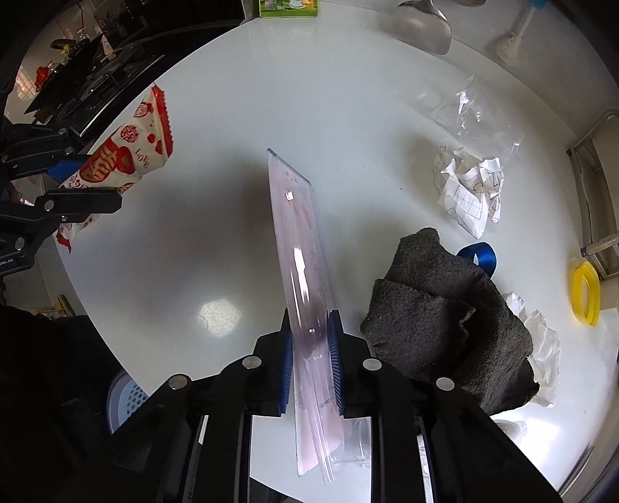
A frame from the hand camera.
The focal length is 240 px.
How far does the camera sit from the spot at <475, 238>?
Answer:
Roughly 6.4 inches
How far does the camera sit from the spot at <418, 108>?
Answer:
Roughly 7.8 inches
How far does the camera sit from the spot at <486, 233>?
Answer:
Roughly 6.4 inches
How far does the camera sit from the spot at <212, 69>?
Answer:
Roughly 9.1 inches
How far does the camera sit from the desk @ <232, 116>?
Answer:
Roughly 7.9 inches
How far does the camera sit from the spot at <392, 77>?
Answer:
Roughly 8.4 inches
